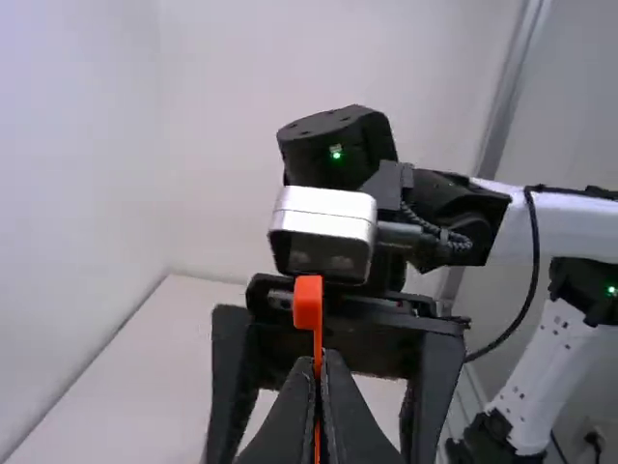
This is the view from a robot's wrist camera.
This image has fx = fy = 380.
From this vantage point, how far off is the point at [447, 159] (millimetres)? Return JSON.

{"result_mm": 900}

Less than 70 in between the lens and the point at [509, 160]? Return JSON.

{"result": true}

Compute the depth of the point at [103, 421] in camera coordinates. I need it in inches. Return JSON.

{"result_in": 24.8}

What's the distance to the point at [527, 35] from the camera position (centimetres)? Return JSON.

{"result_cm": 75.9}

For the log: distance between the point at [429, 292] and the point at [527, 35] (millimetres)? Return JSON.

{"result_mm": 639}

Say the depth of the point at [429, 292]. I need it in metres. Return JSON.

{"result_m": 1.037}

